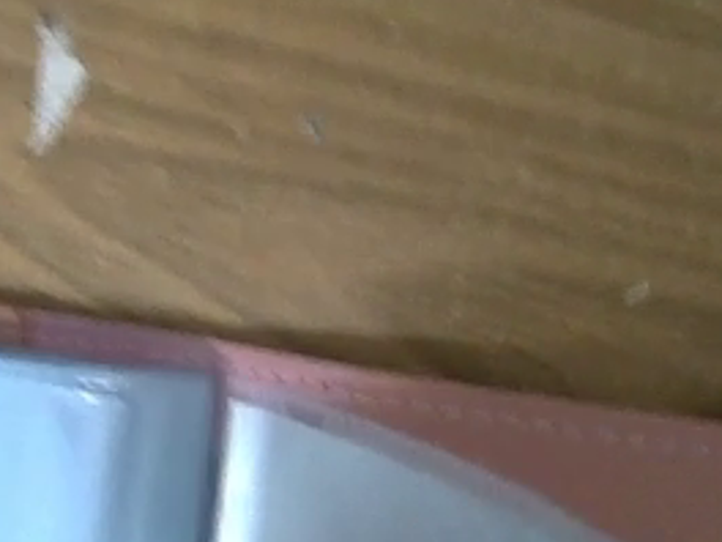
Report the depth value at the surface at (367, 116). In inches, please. 4.7 inches
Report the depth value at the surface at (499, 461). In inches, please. 4.6 inches
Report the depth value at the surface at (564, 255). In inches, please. 4.6 inches
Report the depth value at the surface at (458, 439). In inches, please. 4.6 inches
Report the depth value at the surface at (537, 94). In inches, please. 4.6 inches
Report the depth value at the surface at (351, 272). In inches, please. 4.8 inches
